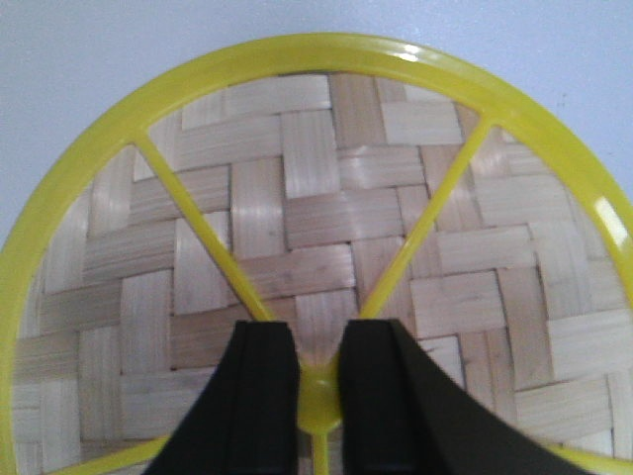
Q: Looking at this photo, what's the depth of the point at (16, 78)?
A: About 316 mm.
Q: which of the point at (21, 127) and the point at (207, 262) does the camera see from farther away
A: The point at (21, 127).
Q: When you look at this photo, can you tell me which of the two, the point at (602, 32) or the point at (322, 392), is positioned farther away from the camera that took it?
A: The point at (602, 32).
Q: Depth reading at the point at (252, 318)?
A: About 135 mm.
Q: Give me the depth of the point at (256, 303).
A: About 135 mm.
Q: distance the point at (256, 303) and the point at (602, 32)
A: About 310 mm.
